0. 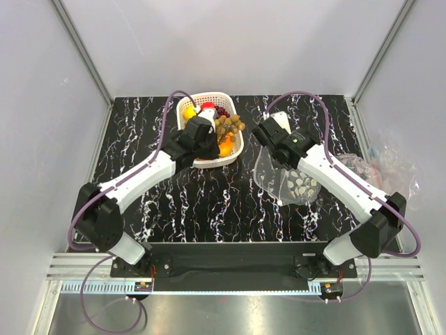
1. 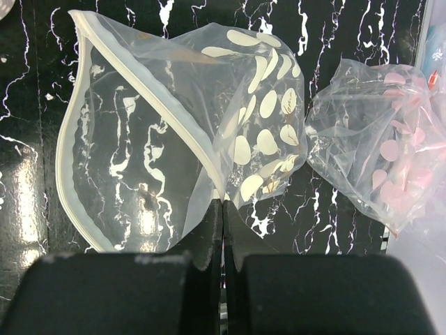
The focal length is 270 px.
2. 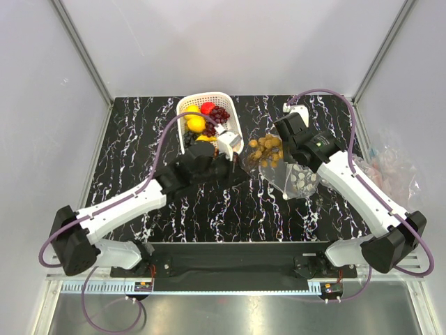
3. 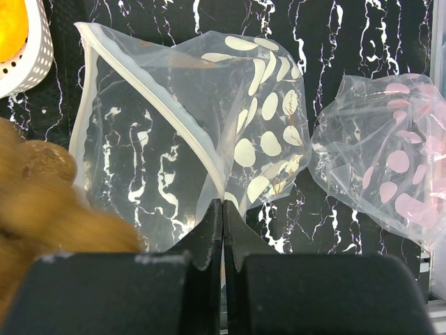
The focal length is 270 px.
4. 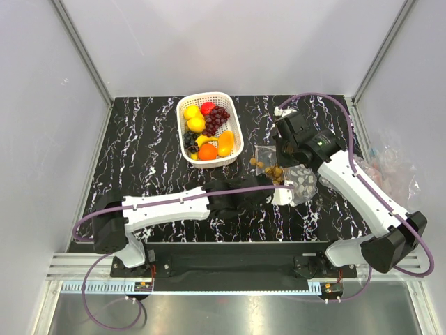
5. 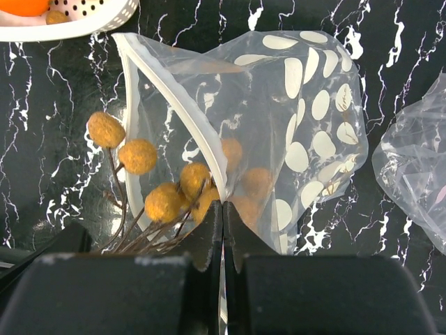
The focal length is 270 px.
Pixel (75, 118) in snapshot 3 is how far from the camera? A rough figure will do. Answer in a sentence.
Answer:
The camera's distance to pixel (75, 118) in snapshot 3 comes out to 13 inches.
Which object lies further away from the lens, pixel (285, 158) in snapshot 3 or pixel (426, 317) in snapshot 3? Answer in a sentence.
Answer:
As for pixel (285, 158) in snapshot 3 and pixel (426, 317) in snapshot 3, the farther away is pixel (285, 158) in snapshot 3.
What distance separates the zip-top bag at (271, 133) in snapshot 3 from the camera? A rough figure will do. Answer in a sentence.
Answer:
The z-distance from the camera to the zip-top bag at (271, 133) in snapshot 3 is 14 inches.
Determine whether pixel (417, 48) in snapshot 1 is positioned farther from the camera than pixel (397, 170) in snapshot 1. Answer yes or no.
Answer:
yes
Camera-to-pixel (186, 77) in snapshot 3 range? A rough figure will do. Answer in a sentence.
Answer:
From the look of it, pixel (186, 77) in snapshot 3 is 14 inches from the camera.
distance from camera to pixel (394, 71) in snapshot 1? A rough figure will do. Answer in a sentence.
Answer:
Pixel (394, 71) in snapshot 1 sits 13 inches from the camera.
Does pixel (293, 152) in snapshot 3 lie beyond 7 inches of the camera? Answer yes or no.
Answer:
yes
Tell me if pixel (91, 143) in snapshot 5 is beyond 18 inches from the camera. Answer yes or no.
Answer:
no
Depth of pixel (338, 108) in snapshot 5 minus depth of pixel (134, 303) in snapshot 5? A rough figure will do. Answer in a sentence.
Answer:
Pixel (338, 108) in snapshot 5 sits deeper in the scene than pixel (134, 303) in snapshot 5, by 12 inches.
